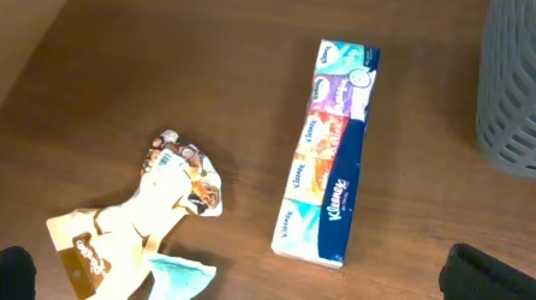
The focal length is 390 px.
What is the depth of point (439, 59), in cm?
52.1
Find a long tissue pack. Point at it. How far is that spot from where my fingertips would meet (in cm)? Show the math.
Where the fingertips would meet: pixel (249, 268), depth ≈ 9.5 cm
Long tissue pack: pixel (313, 231), depth ≈ 39.5 cm
Ahead = object depth - fingertip depth = 39.5 - 9.5 = 30.0 cm
Right of the fingertips ≈ 6.1 cm
Down from the fingertips ≈ 6.8 cm
Distance = √(ahead² + right² + down²) = √(30.0² + 6.1² + 6.8²) = 31.4 cm
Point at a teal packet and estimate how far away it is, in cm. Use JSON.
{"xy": [184, 277], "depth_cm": 42.8}
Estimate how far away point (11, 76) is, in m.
0.646
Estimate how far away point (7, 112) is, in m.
0.624
